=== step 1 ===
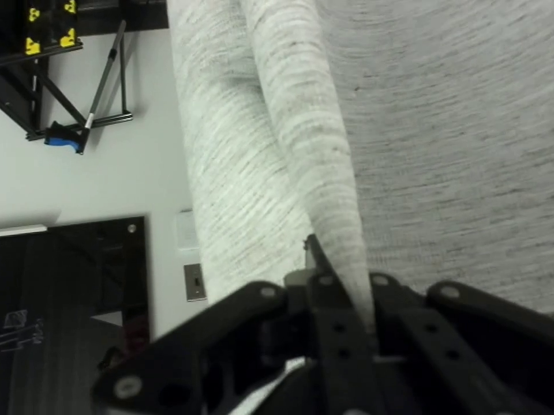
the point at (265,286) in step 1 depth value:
0.121 meters
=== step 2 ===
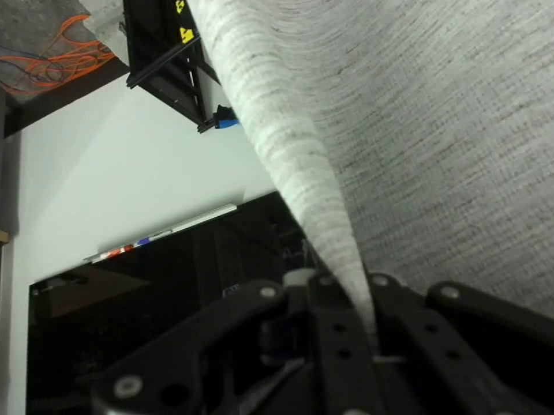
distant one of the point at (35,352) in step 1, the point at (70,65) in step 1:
the point at (70,65) in step 1
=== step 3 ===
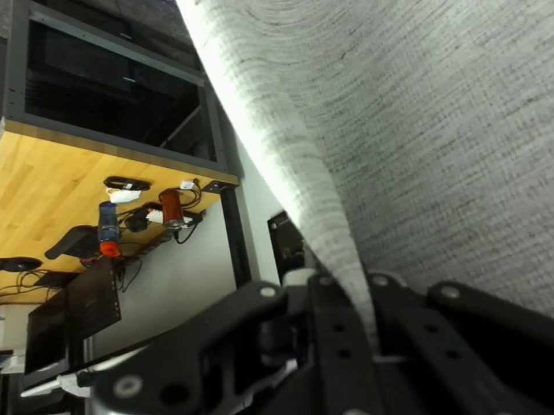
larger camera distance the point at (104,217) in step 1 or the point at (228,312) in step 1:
the point at (104,217) in step 1
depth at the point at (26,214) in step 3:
1.756 meters
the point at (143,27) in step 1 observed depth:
1.643 meters
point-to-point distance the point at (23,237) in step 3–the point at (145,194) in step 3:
0.668 meters
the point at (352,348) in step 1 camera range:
0.092 meters
